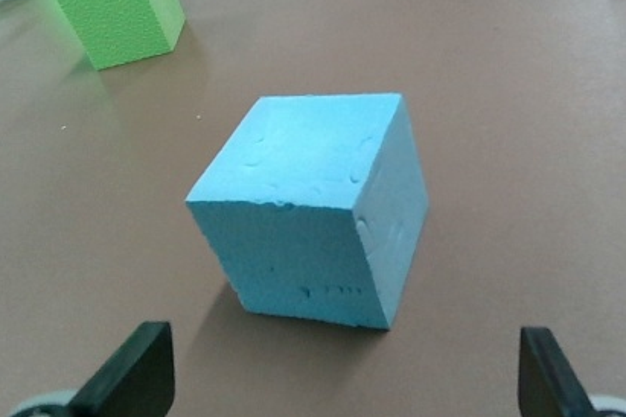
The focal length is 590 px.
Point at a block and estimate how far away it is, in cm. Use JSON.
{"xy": [306, 206], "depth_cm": 17.9}
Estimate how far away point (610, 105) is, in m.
0.28
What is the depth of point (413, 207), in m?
0.23
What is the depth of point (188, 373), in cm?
20.9
